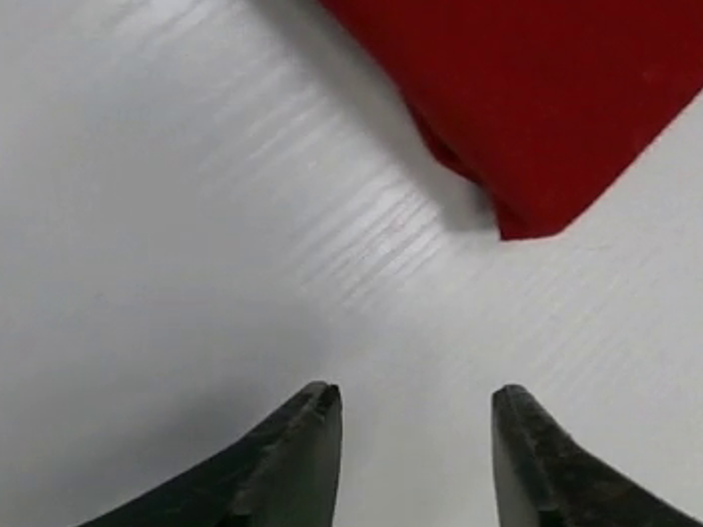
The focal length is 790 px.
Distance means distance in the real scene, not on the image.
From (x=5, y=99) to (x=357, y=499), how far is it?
0.113 meters

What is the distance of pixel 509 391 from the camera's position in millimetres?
133

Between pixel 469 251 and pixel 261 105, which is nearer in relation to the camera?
pixel 261 105

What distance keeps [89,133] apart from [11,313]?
0.120 feet

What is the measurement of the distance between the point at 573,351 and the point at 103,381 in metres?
0.119

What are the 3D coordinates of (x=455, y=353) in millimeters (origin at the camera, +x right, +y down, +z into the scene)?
(26, 22, 192)

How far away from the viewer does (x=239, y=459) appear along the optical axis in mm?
103

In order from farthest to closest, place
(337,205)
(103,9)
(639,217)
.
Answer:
(639,217) → (337,205) → (103,9)

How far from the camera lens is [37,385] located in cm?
15.6

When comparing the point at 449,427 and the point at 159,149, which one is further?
the point at 449,427

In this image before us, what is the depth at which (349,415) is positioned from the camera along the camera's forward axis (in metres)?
0.183

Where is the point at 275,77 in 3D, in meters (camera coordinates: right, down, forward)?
(-0.015, -0.038, 0.167)

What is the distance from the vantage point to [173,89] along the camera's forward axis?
6.26 inches

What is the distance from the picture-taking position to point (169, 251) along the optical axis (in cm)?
16.2

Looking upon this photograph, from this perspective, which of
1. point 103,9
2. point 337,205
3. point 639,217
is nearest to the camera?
point 103,9

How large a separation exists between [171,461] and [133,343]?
0.088 feet

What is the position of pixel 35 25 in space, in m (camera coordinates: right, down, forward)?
(-0.056, -0.042, 0.148)

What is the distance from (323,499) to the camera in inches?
5.41

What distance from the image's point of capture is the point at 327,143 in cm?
17.3

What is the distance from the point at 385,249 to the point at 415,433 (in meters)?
0.047

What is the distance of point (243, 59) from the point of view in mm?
164

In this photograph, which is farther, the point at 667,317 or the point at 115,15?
the point at 667,317
